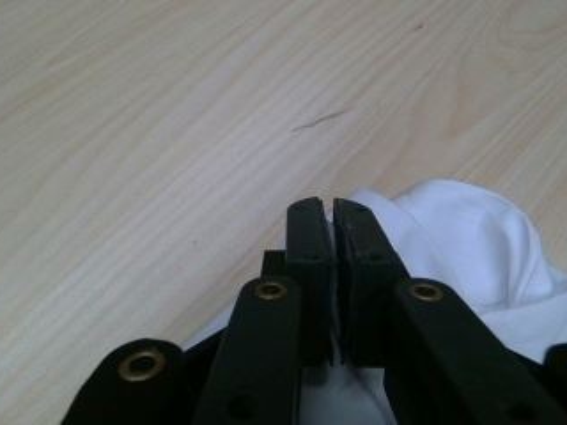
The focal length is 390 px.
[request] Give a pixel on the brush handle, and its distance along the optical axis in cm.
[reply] I don't see any brush handle in this image.
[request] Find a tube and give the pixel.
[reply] I can't find the tube in this picture.
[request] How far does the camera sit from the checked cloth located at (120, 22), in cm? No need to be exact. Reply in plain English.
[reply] There isn't a checked cloth in this view.
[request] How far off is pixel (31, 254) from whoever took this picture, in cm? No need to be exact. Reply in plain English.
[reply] Along the camera's viewing axis, pixel (31, 254) is 17 centimetres out.
